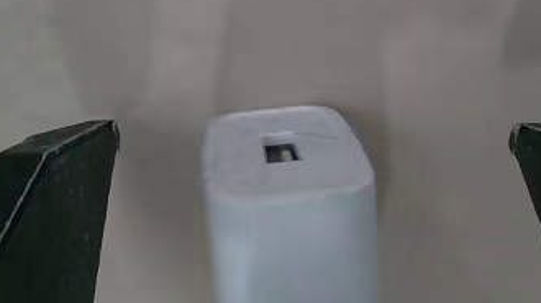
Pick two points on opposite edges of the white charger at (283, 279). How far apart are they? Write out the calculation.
Real size ≈ 2.2 cm
Opposite edges: (216, 286), (376, 271)
Size in pixels = sqrt((376 - 216)^2 + (286 - 271)^2) = 161 px
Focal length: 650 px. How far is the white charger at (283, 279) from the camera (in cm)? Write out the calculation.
Distance from the camera = focal length * real size / size in pixels = 650 * 2.2 / 161 = 8.9 cm
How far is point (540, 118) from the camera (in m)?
0.121
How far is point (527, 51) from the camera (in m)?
0.117
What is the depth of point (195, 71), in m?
0.112
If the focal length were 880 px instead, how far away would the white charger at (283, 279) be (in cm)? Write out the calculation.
Distance from the camera = focal length * real size / size in pixels = 880 * 2.2 / 161 = 12.0 cm
